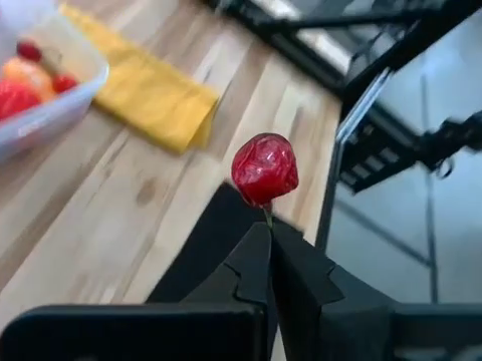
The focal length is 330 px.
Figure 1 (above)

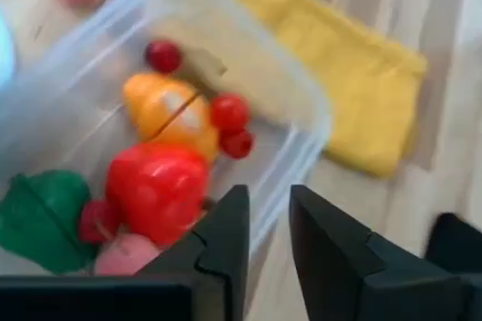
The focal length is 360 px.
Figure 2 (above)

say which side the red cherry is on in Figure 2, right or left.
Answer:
left
